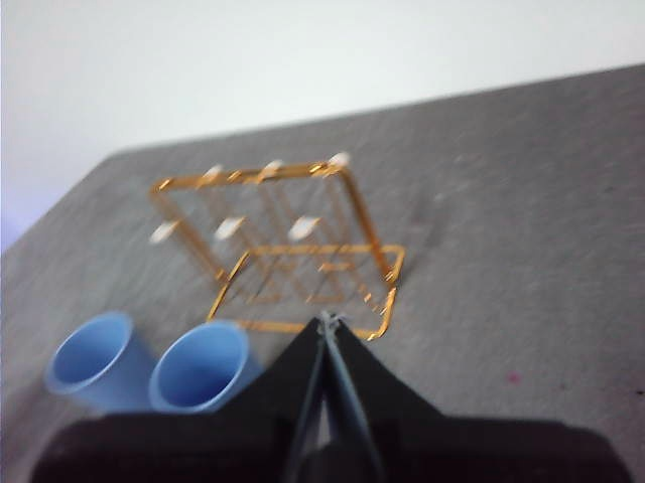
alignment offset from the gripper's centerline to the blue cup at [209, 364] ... 4 in to the left and 7 in down
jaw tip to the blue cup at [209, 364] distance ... 12 in
